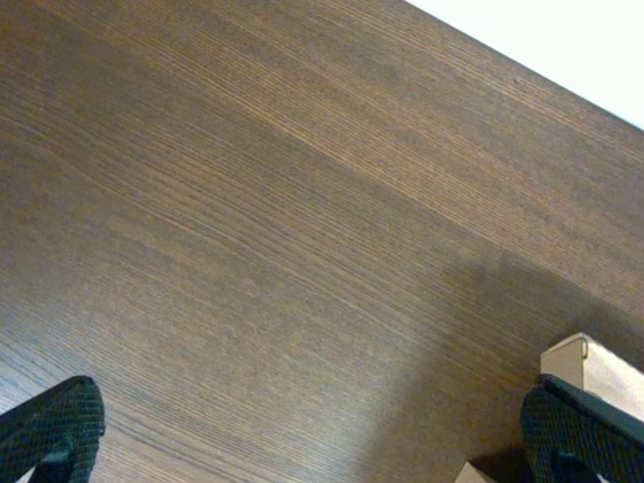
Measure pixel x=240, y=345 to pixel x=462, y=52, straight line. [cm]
30.8
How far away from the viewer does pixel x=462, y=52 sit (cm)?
37.4
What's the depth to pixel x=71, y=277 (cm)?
33.9
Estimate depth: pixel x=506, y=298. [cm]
36.6
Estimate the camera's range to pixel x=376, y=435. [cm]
35.2
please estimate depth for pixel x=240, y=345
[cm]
34.7
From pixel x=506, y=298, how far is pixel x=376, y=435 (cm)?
15.7
